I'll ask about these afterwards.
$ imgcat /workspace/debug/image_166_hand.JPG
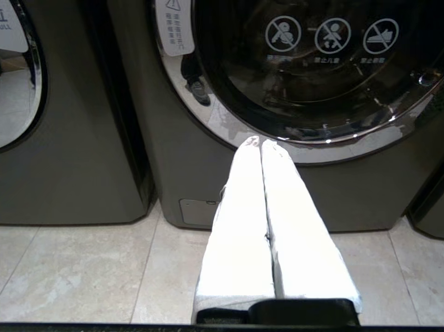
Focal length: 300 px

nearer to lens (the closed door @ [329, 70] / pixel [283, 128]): the closed door @ [329, 70]
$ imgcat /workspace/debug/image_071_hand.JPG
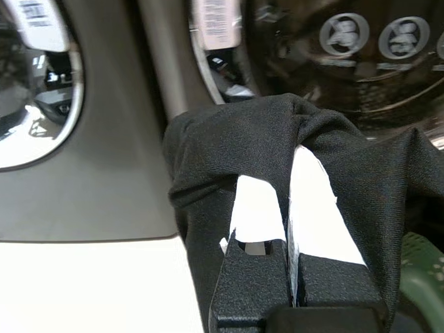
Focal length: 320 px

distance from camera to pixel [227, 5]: 38 centimeters
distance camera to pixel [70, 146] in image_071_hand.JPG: 61 centimeters
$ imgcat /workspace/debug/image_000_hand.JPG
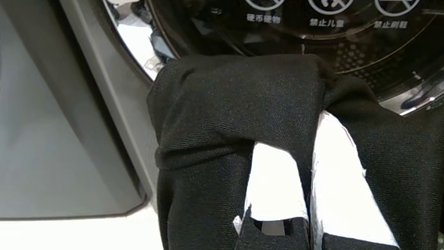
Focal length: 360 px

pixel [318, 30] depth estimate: 42 centimeters
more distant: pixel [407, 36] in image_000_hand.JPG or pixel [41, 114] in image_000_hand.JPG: pixel [41, 114] in image_000_hand.JPG
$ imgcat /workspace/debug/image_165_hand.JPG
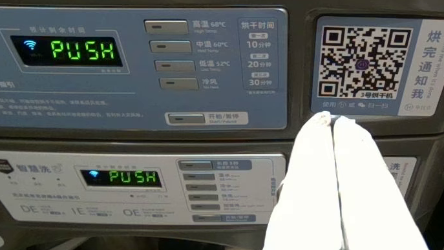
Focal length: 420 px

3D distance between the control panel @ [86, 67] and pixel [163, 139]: 8 centimeters
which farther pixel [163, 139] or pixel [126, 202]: pixel [126, 202]
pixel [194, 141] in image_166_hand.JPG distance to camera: 61 centimeters
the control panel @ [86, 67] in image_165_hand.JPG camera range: 32 centimeters
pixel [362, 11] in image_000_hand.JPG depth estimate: 40 centimeters
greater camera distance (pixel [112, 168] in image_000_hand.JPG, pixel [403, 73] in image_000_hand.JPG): pixel [112, 168] in image_000_hand.JPG
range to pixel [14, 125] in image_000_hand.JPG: 66 centimeters
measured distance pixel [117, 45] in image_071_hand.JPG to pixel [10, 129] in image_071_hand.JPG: 26 centimeters
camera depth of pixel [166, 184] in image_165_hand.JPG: 40 centimeters
